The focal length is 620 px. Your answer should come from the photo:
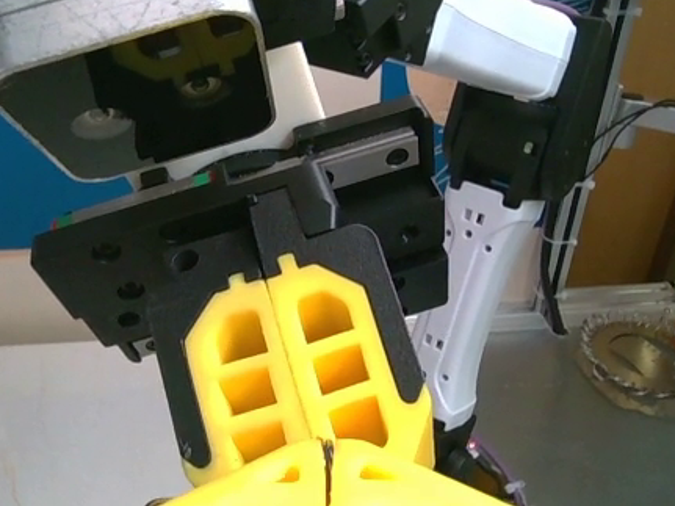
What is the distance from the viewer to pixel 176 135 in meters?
0.12

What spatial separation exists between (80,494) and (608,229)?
0.94 m

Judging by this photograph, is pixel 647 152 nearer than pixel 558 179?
No

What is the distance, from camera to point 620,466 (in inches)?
25.76

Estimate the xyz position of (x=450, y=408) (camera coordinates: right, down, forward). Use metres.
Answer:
(0.088, 0.122, 0.489)

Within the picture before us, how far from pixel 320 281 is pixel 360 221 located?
34mm

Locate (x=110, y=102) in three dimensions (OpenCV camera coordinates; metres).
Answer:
(-0.039, -0.026, 0.105)

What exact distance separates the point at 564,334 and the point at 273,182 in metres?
0.77

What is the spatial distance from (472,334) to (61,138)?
405mm

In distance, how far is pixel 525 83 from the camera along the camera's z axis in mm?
380

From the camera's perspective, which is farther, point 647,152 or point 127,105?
point 647,152

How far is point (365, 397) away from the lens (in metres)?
0.12

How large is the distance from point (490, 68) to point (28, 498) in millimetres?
584

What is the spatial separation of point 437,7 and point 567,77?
170mm

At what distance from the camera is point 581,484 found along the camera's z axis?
0.63 metres

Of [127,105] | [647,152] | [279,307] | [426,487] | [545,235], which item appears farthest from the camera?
[647,152]

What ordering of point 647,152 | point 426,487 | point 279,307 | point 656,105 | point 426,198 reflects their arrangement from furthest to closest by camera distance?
point 647,152, point 656,105, point 426,198, point 279,307, point 426,487

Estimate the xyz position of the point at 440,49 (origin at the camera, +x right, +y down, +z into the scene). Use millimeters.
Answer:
(49, -97, 293)

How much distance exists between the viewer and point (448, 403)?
0.49m

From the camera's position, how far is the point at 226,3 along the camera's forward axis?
0.298ft

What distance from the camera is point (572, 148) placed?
423 mm

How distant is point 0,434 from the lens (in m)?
0.67
